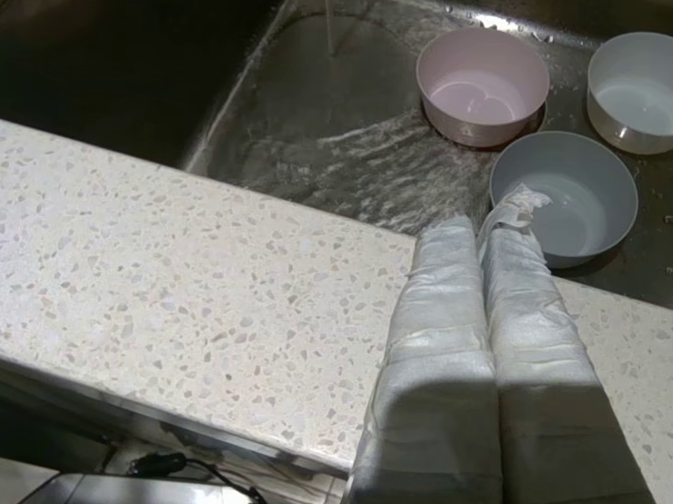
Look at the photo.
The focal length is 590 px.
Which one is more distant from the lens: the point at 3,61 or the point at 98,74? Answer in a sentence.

The farther one is the point at 98,74.

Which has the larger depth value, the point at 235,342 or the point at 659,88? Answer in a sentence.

The point at 659,88 is farther.

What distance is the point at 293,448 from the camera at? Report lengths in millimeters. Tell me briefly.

212 millimetres from the camera.

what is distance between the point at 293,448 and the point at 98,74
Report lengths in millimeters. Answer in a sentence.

That's roughly 337 millimetres.

